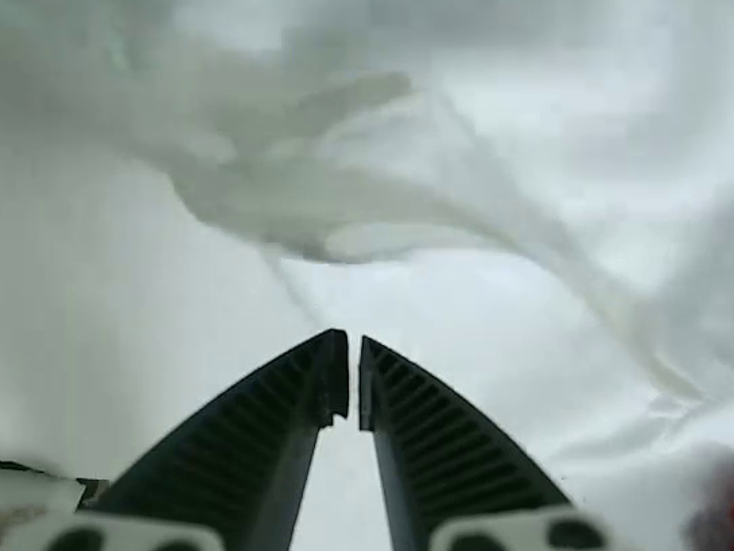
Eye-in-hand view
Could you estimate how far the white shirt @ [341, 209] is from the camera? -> about 17.3 centimetres
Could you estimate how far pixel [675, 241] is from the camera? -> about 16.5 centimetres
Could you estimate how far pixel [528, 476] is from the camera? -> about 9.0 centimetres
